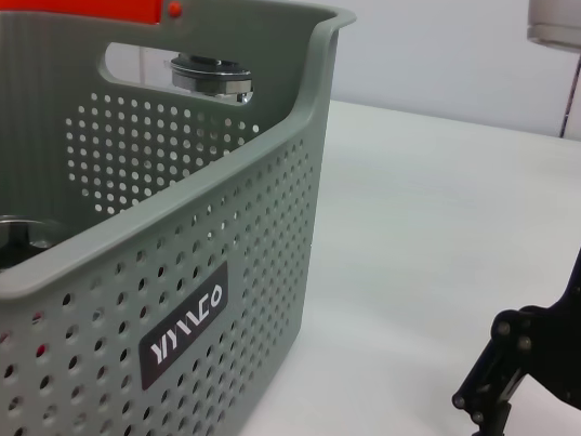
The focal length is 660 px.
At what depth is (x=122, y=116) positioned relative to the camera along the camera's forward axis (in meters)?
0.428

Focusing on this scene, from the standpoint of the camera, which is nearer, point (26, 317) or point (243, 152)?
point (26, 317)

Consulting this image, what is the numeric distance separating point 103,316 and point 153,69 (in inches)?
18.56

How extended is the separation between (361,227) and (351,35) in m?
0.423

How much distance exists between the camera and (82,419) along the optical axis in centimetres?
19.2

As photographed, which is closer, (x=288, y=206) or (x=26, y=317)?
(x=26, y=317)

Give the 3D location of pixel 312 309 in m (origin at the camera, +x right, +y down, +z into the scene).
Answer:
(0.014, 0.060, 0.430)

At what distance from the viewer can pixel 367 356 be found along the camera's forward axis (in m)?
0.390

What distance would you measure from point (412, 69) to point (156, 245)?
2.379ft

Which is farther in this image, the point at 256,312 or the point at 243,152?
the point at 256,312

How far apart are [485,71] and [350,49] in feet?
0.580

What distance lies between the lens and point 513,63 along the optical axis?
2.702 ft

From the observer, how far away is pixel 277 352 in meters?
0.347

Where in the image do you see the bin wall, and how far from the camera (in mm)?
(195, 227), 224 mm

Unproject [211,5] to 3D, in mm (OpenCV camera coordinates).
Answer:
(-46, -123, 381)

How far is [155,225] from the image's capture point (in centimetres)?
19.0

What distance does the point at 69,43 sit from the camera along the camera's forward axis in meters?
0.421

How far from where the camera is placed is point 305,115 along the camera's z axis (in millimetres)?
285
